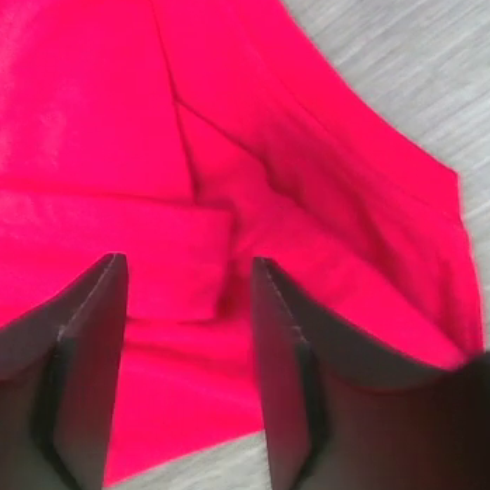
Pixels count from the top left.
distance gripper fingertips→the cloth at <101, 83>? around 9.9 cm
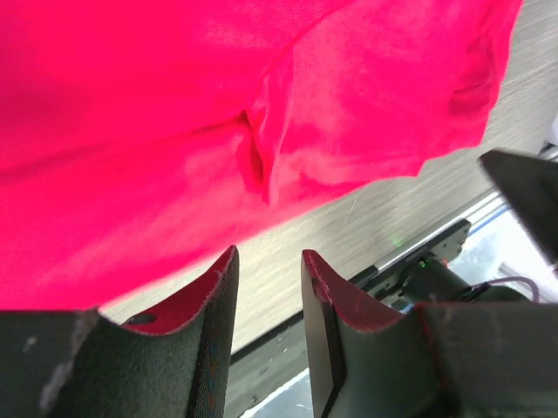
distance gripper fingertips→the cloth at <171, 128>? around 8.0 cm
